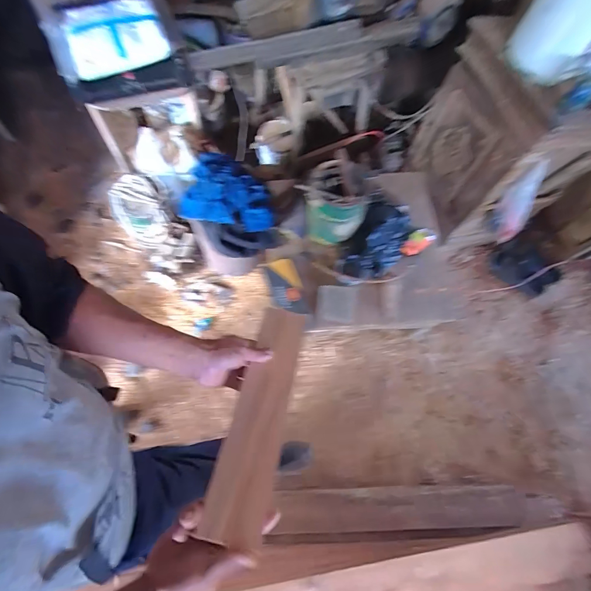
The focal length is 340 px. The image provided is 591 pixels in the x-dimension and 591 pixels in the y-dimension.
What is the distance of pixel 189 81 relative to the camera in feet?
4.684

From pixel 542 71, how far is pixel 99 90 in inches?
64.60

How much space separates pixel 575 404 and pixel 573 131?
1144mm

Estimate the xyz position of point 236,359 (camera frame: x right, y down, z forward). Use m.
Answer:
(-0.090, 0.098, 0.517)

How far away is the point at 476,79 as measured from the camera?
47.54 inches

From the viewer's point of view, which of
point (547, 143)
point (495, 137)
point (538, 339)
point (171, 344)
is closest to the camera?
point (171, 344)

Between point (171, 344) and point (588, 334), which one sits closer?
point (171, 344)

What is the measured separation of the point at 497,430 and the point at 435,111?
139.4 centimetres

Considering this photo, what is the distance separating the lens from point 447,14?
1297 mm

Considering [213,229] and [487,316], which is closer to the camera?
[213,229]

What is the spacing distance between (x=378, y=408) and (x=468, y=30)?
1.486 metres

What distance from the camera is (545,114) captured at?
1030 mm

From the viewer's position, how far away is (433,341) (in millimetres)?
1548

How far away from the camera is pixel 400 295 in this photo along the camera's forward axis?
3.871ft

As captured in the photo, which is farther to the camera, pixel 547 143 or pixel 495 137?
pixel 495 137

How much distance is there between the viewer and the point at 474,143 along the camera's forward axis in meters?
1.286

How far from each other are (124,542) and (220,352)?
0.335m

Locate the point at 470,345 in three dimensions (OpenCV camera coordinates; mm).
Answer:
(794, 228, 1536)

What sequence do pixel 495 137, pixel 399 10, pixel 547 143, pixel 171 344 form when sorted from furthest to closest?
pixel 399 10 → pixel 495 137 → pixel 547 143 → pixel 171 344

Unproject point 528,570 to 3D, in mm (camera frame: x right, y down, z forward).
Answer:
(689, 814, 1001)

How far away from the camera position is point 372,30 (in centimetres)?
109.6

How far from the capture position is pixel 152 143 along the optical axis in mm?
1603

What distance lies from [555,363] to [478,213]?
784mm
